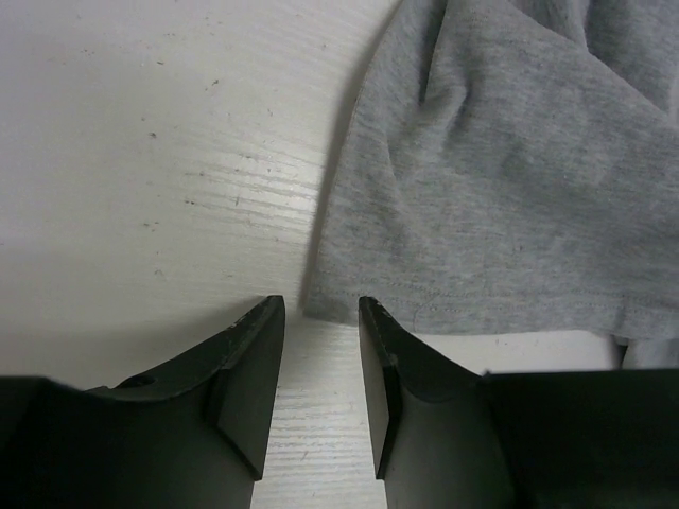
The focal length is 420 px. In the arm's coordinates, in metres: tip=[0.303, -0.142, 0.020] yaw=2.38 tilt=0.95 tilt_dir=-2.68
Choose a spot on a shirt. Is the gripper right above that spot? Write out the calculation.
Shirt: at (499, 180)
Going straight down, the gripper lands at: (307, 303)
Offset right in the image ≈ 0.095 m
Offset up in the image ≈ 0.054 m
Image right, in the arm's axes = (cos(yaw), sin(yaw)) = (cos(2.38), sin(2.38)) = (-0.724, 0.690)
Image up, in the arm's axes = (-sin(yaw), cos(yaw)) = (-0.690, -0.724)
Move = offset right × image right + offset up × image up = 0.095 × (-0.724, 0.690) + 0.054 × (-0.690, -0.724) = (-0.106, 0.026) m
New position = tip + move = (0.303, -0.142) + (-0.106, 0.026) = (0.197, -0.116) m
Distance to move = √((-0.106)² + 0.026²) = 0.109 m
Lined up (within 0.02 m)? 0.109 ≥ 0.02, so no
